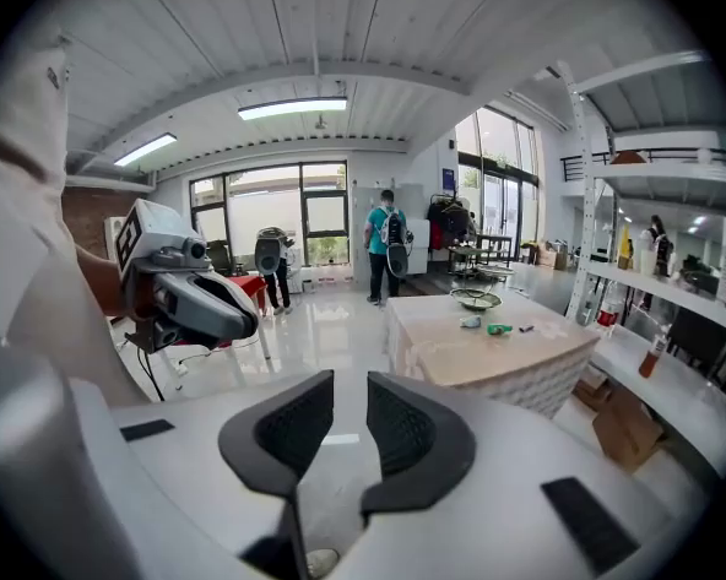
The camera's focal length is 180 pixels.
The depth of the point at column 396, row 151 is 10 ft.
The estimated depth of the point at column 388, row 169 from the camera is 11 ft.
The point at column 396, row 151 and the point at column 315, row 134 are 5 ft apart.
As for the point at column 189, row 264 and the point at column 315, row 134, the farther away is the point at column 315, row 134.
